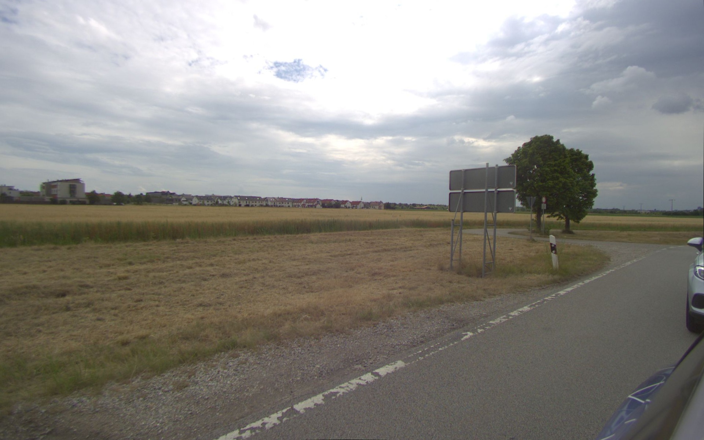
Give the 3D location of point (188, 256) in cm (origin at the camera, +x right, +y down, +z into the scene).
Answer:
(-525, 129, 1203)

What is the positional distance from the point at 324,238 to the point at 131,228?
9248 millimetres

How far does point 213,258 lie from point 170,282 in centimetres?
358

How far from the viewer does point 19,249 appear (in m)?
12.0

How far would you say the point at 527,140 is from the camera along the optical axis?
32752mm

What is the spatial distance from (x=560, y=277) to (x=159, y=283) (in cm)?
898

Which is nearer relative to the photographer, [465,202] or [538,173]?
[465,202]

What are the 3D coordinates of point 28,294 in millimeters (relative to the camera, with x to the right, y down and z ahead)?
(-5705, 1351, 6513)

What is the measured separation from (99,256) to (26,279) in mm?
3637

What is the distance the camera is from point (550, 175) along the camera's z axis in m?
29.9

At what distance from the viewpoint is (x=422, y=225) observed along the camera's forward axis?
1410 inches

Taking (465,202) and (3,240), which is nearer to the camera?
(465,202)

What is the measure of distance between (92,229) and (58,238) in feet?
5.20

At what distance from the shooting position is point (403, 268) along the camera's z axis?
1055 centimetres

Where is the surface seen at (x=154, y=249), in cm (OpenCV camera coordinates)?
(-686, 116, 1299)

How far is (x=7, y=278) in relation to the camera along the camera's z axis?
793 cm

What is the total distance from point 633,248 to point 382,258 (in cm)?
1518

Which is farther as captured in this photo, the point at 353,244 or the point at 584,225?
the point at 584,225

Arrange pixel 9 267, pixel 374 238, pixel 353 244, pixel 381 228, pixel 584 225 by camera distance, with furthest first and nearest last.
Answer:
pixel 584 225 > pixel 381 228 > pixel 374 238 > pixel 353 244 > pixel 9 267

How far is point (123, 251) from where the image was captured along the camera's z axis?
12.1 m

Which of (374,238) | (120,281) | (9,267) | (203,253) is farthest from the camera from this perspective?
(374,238)

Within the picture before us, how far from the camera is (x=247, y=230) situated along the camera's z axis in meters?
21.5

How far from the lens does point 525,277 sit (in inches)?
340
